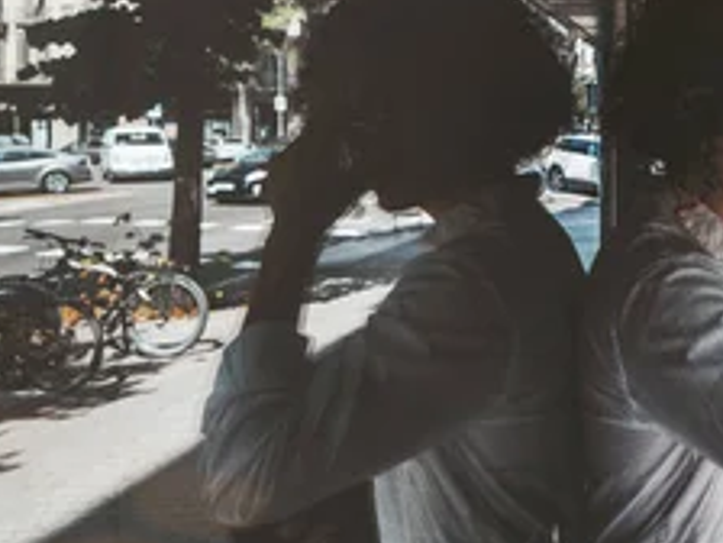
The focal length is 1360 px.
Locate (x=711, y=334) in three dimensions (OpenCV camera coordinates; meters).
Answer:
(0.39, 0.07, 1.47)

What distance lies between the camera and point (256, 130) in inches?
76.7

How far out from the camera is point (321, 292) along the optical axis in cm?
160

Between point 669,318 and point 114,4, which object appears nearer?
point 669,318

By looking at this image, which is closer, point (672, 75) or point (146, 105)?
point (672, 75)

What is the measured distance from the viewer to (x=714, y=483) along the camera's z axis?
1.60 metres

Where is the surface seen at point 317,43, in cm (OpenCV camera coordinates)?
(-5, -29, 175)

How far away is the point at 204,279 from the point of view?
79.5 inches

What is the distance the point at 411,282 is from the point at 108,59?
918 millimetres

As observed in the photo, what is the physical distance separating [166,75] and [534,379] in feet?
3.11

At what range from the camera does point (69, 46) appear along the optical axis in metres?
2.37

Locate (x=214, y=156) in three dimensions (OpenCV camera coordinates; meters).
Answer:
(-0.23, -0.18, 2.20)

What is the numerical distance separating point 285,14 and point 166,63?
0.38 metres

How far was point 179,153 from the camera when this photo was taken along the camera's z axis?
2311 mm

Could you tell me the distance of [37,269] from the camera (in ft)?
8.11

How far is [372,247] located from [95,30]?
93cm

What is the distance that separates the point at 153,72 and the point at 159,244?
29 cm

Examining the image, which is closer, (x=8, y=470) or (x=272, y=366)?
(x=272, y=366)

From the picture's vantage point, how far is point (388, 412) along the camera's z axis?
165 cm

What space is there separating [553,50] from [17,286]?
1.11 meters

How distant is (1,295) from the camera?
2.47 meters
